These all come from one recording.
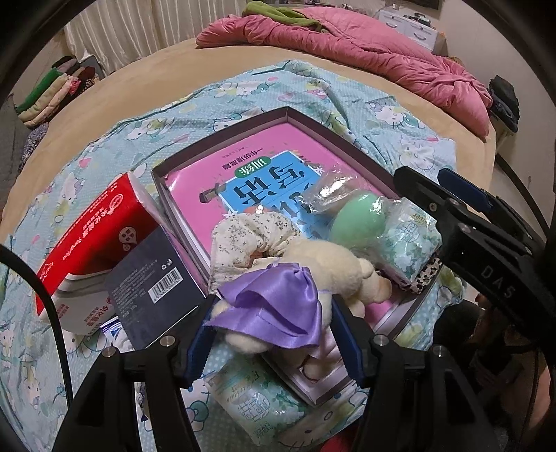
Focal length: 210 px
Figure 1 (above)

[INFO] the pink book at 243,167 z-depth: 25.5 cm.
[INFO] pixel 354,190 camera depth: 18.8 cm.
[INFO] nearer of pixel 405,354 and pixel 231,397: Pixel 405,354.
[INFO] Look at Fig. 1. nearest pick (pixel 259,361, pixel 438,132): Pixel 259,361.
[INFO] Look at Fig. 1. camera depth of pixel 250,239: 16.4 cm.
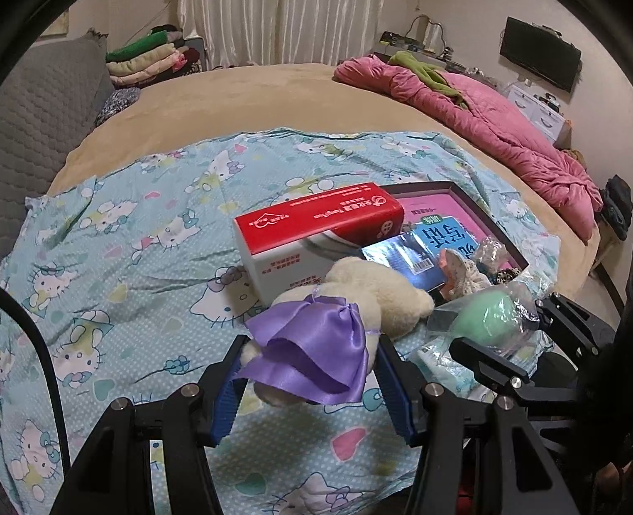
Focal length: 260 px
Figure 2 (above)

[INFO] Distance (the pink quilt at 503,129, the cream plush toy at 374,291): 100.2 cm.
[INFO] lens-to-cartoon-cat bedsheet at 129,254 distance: 29.0 cm.
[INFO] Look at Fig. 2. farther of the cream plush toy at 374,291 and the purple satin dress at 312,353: The cream plush toy.
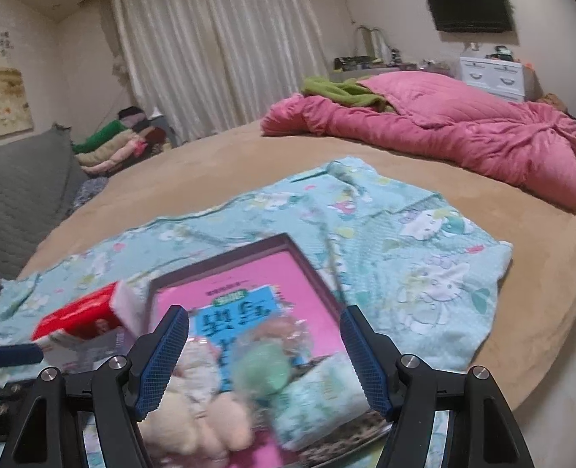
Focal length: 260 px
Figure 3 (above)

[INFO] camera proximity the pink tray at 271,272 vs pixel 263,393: Pixel 263,393.
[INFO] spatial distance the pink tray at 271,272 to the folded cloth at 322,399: 22.0 cm.
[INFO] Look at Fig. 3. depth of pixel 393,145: 66.1 cm.
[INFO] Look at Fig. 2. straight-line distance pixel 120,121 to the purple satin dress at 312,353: 109.9 cm.
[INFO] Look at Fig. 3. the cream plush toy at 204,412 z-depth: 16.4 cm.
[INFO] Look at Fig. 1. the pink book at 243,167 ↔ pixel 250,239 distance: 13.1 cm.
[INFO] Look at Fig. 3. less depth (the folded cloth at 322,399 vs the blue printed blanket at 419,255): The folded cloth.
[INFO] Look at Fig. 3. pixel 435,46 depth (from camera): 162.7 cm.
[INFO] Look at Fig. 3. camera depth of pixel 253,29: 223.4 cm.
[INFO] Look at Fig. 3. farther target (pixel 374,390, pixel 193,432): Pixel 193,432.
